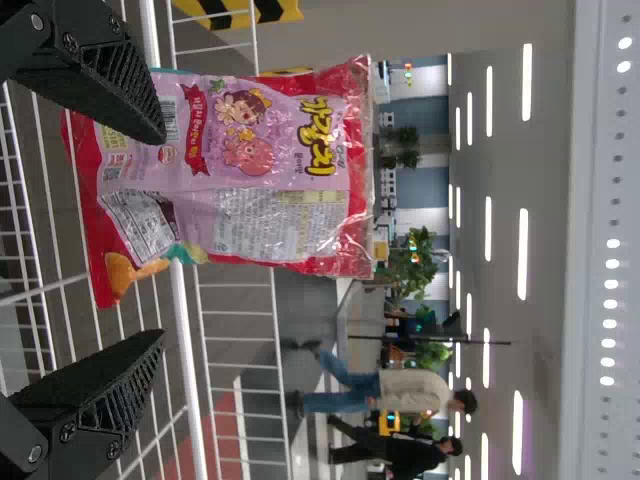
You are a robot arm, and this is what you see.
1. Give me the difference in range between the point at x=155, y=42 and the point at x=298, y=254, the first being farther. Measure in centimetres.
Approximately 4.8 centimeters.
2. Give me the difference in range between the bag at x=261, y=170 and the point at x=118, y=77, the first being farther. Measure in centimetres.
Approximately 13.6 centimeters.
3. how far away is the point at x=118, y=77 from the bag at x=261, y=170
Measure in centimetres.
They're about 14.0 centimeters apart.
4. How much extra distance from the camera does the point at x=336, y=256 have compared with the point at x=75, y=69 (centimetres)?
About 20.7 centimeters further away.
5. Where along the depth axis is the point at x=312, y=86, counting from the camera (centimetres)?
Depth: 30.2 centimeters.
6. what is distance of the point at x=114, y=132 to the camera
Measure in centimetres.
Looks like 25.5 centimeters.
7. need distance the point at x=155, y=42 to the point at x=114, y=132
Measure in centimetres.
Approximately 14.3 centimeters.
